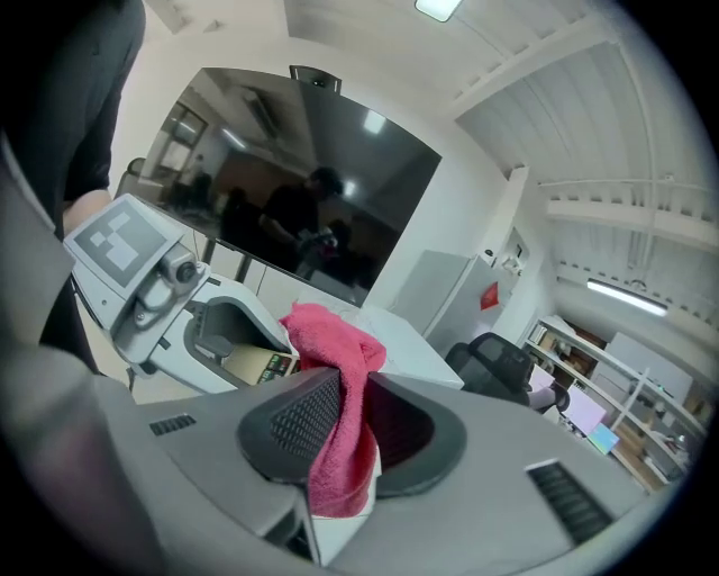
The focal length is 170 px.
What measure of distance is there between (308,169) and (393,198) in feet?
1.05

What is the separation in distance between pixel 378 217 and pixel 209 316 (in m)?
0.58

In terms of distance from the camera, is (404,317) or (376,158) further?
(404,317)

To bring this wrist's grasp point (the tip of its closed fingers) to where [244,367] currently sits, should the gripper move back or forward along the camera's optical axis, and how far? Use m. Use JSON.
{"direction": "forward", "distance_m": 0.024}

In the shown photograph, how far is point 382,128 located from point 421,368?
31.97 inches

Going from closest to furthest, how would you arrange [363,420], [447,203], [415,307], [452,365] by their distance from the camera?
[363,420] < [452,365] < [415,307] < [447,203]

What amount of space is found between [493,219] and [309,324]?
2.00 m

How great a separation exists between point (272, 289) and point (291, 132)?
1.02 metres

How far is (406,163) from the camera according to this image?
0.54 metres

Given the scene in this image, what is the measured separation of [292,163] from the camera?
0.49 meters

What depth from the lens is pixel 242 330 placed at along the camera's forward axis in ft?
0.50

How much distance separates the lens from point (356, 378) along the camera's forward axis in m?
0.11

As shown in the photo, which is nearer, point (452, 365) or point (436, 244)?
point (452, 365)

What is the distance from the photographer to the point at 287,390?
0.228ft

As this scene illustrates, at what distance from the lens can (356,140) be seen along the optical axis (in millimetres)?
494

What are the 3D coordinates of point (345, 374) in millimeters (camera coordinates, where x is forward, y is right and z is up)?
(106, -7, -60)

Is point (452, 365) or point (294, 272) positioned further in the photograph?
point (452, 365)

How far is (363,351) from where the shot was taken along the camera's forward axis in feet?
0.40

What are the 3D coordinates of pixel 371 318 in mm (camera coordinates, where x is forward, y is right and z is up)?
(595, 57, -121)

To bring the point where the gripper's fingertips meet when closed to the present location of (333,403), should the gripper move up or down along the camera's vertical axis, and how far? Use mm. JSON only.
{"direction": "down", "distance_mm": 24}

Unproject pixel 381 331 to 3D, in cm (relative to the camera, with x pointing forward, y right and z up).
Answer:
(52.9, 8.4, -14.8)

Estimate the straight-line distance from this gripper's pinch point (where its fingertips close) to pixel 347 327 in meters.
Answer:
0.03

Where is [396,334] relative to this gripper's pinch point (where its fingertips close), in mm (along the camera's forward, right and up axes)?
(461, 149, -120)

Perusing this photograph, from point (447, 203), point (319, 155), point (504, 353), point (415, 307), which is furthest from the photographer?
point (447, 203)

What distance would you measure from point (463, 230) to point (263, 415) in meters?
1.74

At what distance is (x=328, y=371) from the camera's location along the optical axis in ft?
0.34

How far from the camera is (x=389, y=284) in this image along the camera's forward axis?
137.2 cm
